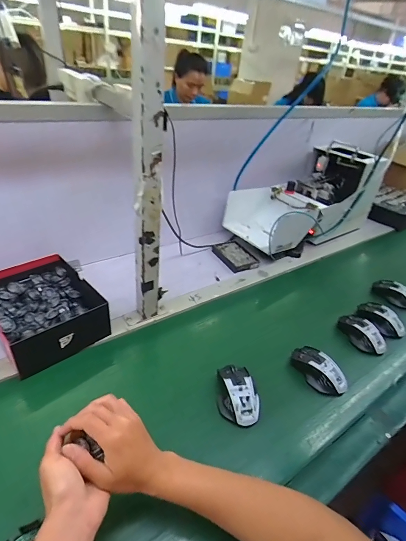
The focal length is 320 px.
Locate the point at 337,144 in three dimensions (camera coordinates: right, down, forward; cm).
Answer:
(46.4, -43.6, 111.1)

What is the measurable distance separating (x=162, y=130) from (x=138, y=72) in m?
0.086

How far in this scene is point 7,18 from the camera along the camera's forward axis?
3.224ft

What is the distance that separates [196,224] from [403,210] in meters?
0.824

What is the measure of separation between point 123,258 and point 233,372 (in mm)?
454

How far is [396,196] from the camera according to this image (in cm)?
135.3

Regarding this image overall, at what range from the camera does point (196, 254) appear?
0.979m

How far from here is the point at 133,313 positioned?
0.728m

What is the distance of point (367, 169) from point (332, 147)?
0.548ft

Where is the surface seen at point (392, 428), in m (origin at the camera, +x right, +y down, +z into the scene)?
(0.333, 0.277, 0.563)

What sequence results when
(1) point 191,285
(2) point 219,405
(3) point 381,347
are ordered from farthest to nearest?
(1) point 191,285 > (3) point 381,347 > (2) point 219,405

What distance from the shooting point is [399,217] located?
1.277 m

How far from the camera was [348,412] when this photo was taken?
581 millimetres

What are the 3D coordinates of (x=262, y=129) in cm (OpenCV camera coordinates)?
(16.0, -38.3, 87.1)

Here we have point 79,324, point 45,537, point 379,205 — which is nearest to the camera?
point 45,537

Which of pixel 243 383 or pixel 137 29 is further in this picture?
pixel 243 383

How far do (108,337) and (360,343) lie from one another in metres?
0.557

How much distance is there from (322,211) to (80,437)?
90.2 centimetres

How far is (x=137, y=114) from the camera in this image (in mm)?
492

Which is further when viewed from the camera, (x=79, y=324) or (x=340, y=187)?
(x=340, y=187)

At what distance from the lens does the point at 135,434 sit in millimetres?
395

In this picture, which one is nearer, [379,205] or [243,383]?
[243,383]

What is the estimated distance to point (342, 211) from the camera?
1.025 meters
